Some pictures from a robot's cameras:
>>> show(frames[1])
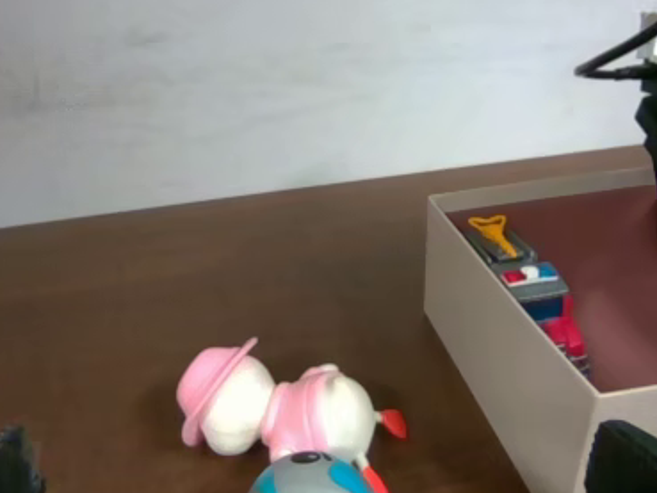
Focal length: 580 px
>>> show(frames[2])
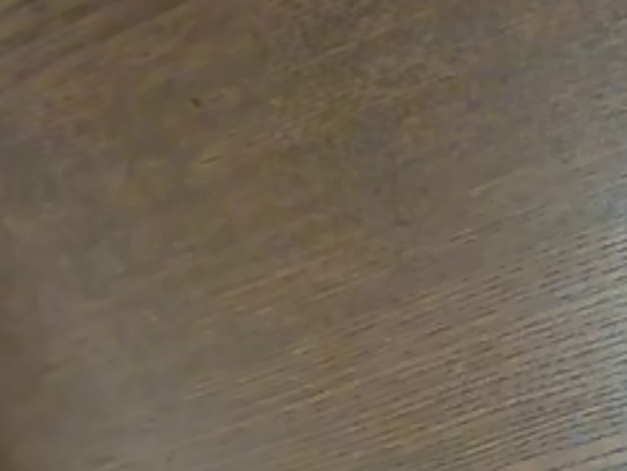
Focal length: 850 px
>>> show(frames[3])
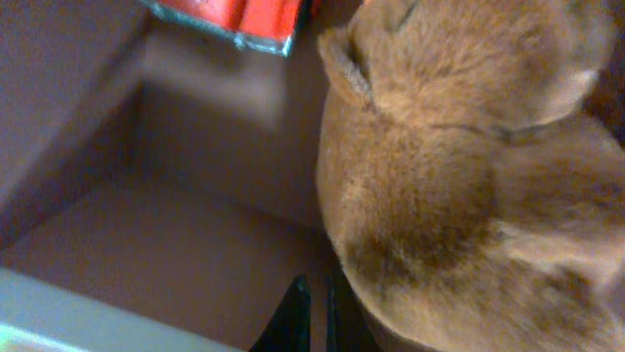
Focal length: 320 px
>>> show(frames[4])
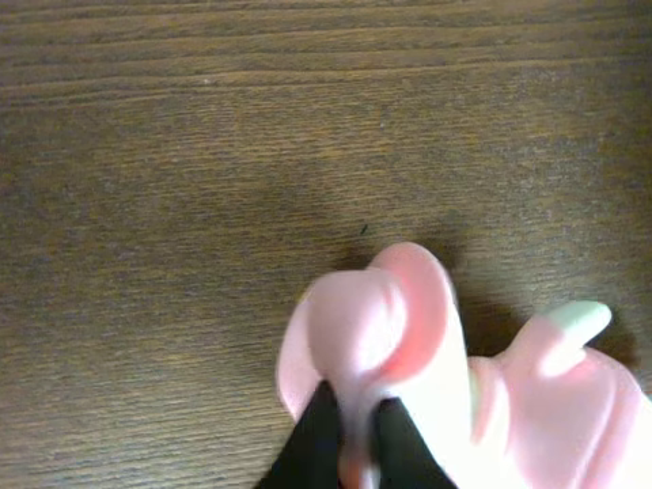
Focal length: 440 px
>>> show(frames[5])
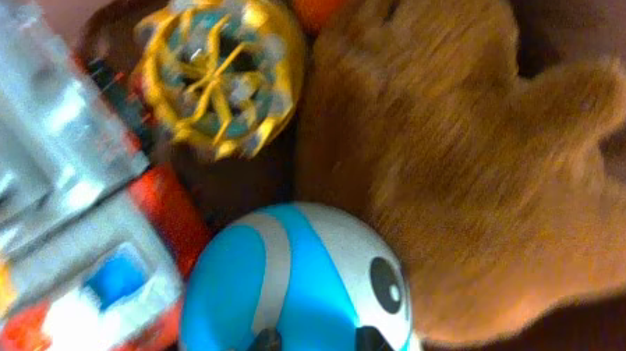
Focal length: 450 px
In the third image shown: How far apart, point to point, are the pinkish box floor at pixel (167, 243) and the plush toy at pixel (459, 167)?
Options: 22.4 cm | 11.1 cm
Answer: 11.1 cm
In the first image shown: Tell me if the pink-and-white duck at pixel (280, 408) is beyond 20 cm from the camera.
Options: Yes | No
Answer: Yes
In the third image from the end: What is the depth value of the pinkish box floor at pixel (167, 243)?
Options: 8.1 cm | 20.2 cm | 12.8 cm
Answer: 12.8 cm
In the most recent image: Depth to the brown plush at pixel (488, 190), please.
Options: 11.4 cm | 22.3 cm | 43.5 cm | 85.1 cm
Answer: 11.4 cm
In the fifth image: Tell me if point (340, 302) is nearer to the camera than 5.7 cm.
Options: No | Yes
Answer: No
